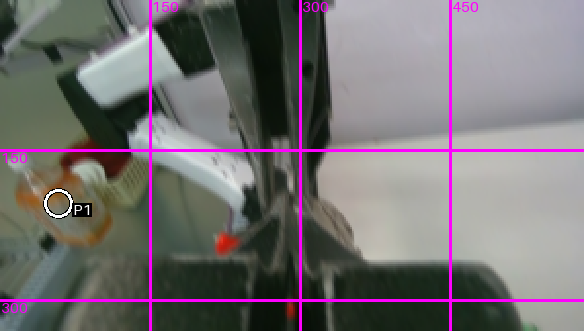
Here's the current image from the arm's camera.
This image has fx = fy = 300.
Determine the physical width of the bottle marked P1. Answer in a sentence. The breadth of the bottle marked P1 is about 100mm.
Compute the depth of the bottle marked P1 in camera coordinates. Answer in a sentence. In camera coordinates, the bottle marked P1 has a depth of 497mm.
